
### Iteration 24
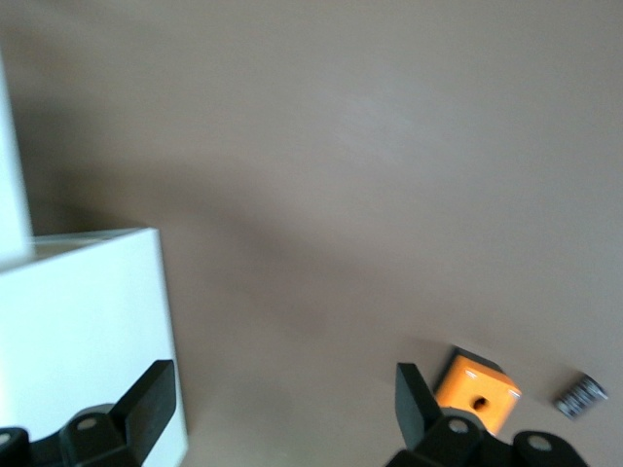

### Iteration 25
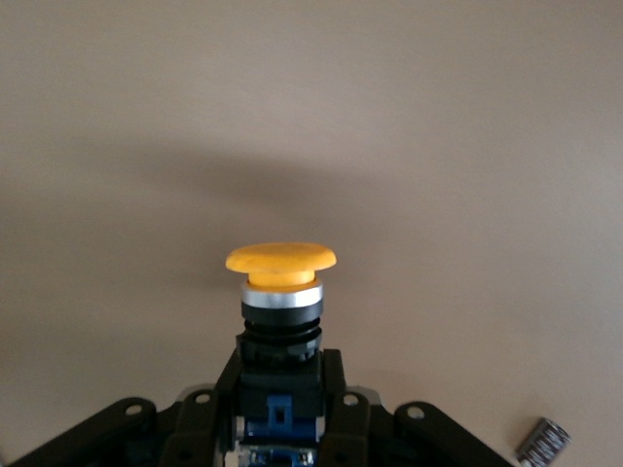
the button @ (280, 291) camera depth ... 13.7 centimeters
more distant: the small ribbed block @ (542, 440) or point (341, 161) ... The small ribbed block @ (542, 440)
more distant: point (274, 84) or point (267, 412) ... Point (274, 84)
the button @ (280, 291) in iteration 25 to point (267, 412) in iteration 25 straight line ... 4.0 centimeters
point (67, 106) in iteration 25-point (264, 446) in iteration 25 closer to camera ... Point (264, 446) in iteration 25
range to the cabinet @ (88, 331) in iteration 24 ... 38.7 centimeters
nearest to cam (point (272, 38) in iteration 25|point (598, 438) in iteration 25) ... Point (272, 38) in iteration 25
